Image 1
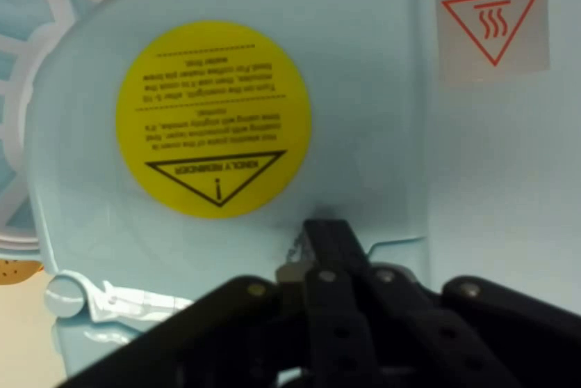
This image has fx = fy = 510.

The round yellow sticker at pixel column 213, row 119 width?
2.5 inches
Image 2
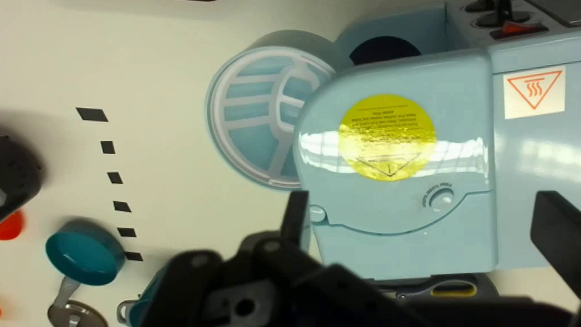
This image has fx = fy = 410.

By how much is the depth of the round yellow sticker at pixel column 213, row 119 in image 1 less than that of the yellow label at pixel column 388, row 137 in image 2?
4.3 inches
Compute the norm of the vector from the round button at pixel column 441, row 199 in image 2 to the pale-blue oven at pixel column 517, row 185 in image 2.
2.1 inches
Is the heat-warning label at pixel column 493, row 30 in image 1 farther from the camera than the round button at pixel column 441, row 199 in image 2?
Nope
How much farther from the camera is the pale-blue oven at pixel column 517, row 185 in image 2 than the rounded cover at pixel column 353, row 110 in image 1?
4.9 inches
